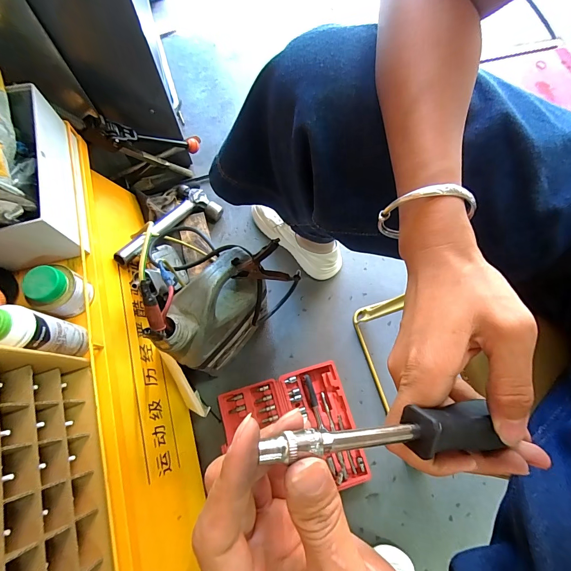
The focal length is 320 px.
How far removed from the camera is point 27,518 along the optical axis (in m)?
0.312

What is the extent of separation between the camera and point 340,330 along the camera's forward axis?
29.16 inches

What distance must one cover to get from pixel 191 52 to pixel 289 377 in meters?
1.040

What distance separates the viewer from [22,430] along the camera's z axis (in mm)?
328

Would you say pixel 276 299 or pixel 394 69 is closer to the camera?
pixel 394 69

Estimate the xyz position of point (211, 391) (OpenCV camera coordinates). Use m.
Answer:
(-0.162, 0.231, 0.687)

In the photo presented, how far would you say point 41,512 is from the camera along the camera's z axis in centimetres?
32.2

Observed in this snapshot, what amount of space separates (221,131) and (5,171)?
23.71 inches

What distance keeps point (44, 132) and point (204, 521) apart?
0.597 m

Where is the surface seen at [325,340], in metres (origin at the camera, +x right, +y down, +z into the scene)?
(0.093, 0.128, 0.732)

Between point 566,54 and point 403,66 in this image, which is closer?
point 403,66

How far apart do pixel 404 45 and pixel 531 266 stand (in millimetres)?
266

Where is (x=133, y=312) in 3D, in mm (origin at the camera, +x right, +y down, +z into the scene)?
(-299, 53, 622)

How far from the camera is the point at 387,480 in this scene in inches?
25.23

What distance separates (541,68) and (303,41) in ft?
3.975

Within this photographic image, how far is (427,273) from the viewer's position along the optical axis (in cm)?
19.6

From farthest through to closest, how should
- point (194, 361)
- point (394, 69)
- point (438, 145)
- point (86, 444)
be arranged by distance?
point (194, 361)
point (86, 444)
point (394, 69)
point (438, 145)

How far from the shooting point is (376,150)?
29.9 centimetres

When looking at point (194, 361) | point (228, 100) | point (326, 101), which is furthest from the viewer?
point (228, 100)

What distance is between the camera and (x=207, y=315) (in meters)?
0.476

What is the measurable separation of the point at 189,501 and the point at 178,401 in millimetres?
181

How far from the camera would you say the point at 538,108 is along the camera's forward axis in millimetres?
299

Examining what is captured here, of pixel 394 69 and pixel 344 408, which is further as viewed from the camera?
pixel 344 408
